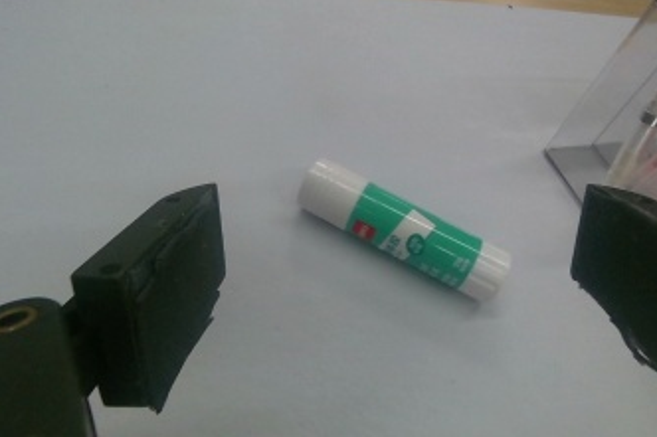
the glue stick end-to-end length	0.096 m
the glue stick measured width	0.024 m
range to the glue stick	0.183 m
